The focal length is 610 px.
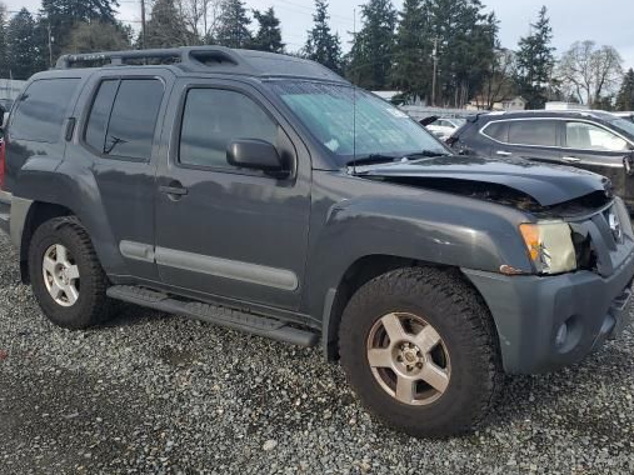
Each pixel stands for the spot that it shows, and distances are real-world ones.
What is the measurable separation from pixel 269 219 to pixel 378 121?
3.89ft

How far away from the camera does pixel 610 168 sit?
29.3 ft

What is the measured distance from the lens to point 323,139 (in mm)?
3443

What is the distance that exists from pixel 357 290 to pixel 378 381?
19.4 inches

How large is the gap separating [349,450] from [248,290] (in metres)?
1.14

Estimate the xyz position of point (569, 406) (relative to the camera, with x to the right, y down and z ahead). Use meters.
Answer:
(1.43, 0.96, 3.38)

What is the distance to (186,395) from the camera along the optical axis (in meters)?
3.55

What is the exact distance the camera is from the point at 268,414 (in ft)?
10.9

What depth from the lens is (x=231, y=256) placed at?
143 inches

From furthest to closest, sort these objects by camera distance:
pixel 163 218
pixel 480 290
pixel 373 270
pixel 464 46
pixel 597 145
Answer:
pixel 464 46 > pixel 597 145 > pixel 163 218 > pixel 373 270 > pixel 480 290

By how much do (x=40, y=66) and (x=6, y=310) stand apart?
6704 centimetres

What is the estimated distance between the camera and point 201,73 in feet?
12.9

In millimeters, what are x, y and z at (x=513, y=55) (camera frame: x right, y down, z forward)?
(24030, -22255, 73792)

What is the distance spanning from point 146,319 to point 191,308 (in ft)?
3.54

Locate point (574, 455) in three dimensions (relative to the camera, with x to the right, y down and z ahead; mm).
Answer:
(1250, 1059, 2895)

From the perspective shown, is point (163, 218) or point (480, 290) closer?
point (480, 290)

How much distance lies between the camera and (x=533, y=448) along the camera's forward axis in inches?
117

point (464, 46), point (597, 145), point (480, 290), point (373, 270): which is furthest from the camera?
point (464, 46)

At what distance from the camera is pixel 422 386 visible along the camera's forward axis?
3094 millimetres

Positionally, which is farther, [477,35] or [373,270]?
[477,35]

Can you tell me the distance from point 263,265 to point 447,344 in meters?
1.19

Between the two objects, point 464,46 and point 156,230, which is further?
point 464,46

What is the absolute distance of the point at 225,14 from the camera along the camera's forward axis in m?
61.6
